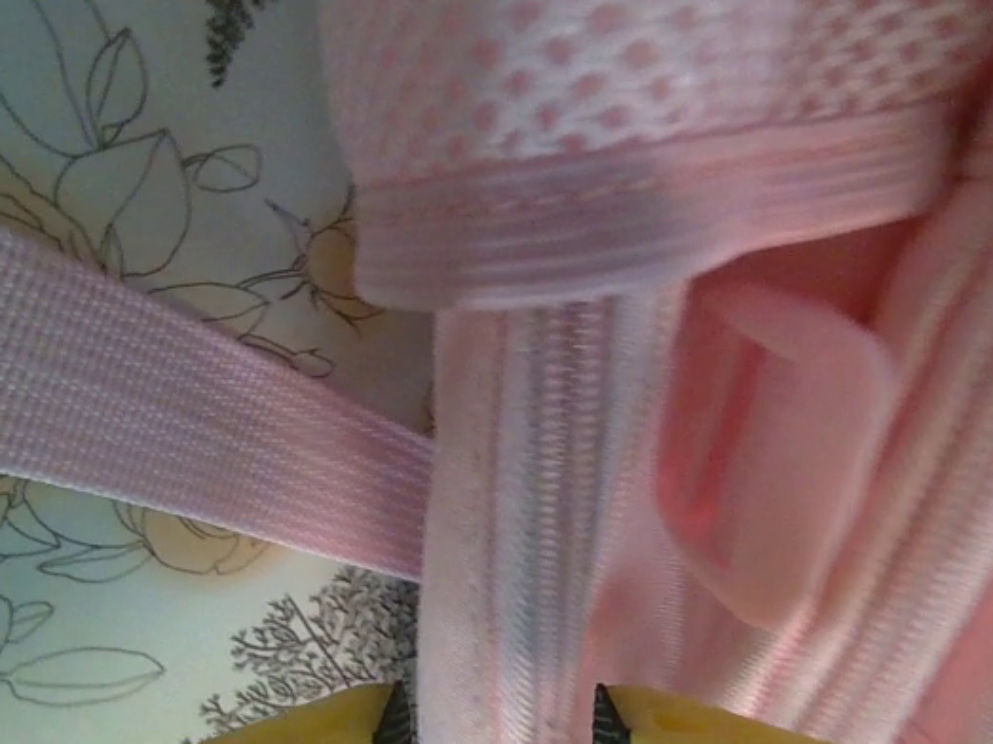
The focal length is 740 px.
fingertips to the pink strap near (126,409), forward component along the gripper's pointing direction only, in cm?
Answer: 2 cm
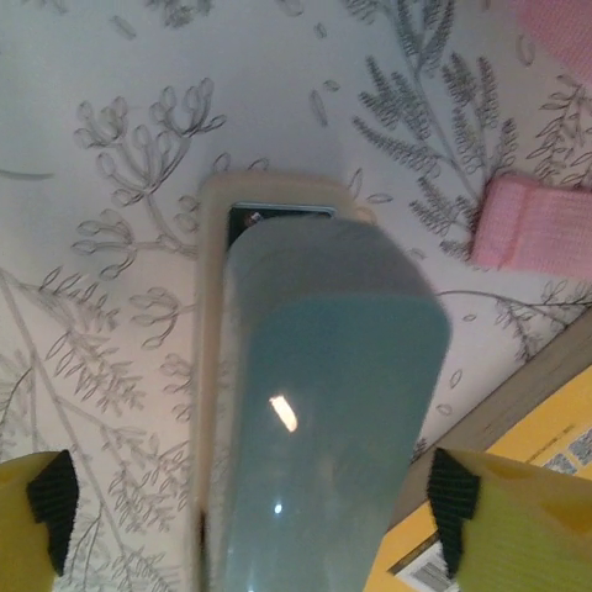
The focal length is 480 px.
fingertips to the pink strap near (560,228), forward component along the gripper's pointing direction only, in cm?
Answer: 7 cm
